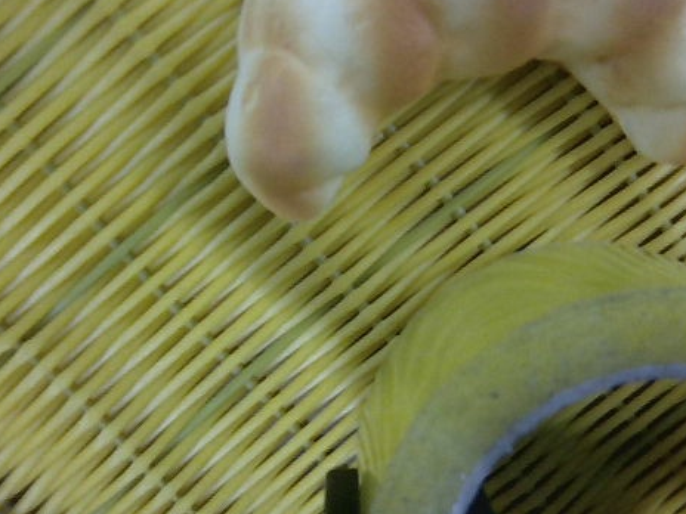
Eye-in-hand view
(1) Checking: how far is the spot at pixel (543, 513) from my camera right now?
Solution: approx. 7.5 inches
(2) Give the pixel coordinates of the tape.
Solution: (525, 356)
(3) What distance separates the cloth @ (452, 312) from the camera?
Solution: The camera can't see the cloth from here.
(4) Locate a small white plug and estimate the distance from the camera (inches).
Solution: I'd need a view that shows the small white plug, and this one doesn't.
